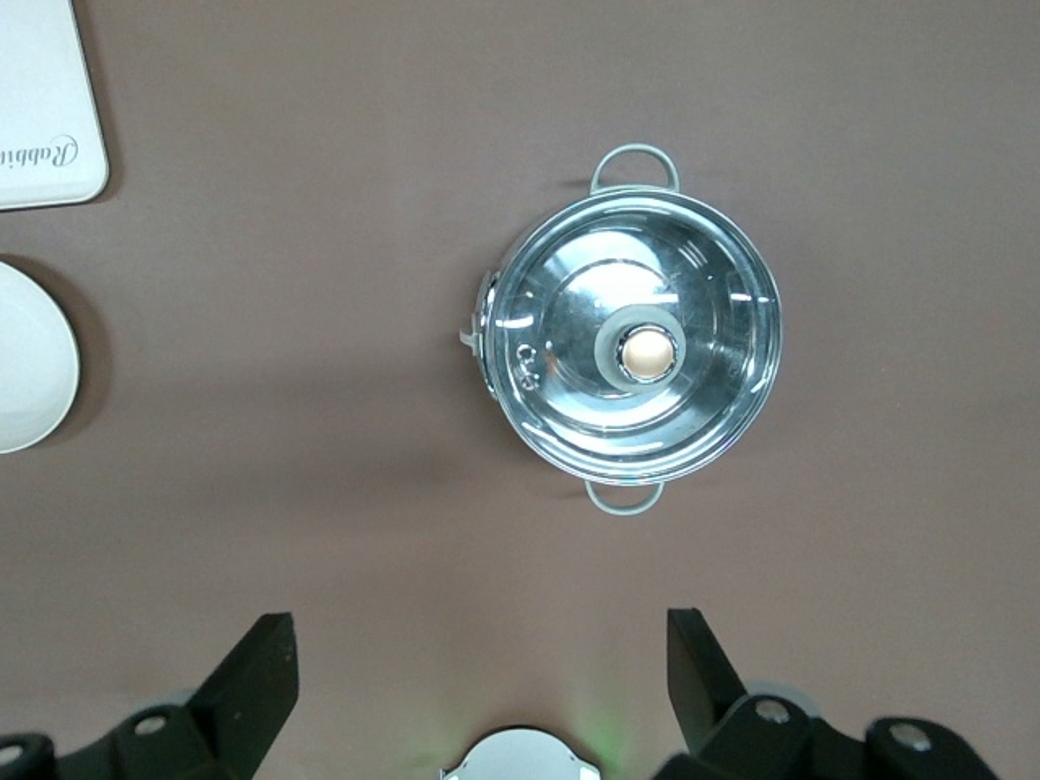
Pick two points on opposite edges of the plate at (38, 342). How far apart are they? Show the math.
Actual size ≈ 15.3 cm
Edges: (39, 286), (39, 439)
Size in pixels = 439 − 286 = 153 px
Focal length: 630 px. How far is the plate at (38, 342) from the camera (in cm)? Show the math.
Depth = focal length × actual size / size in pixels = 630 × 15.3 / 153 = 63.0 cm
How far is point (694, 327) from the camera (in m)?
0.585
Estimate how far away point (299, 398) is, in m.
0.651
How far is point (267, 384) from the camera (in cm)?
64.7
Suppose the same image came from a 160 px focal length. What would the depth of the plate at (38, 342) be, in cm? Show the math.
Depth = focal length × actual size / size in pixels = 160 × 15.3 / 153 = 16.0 cm
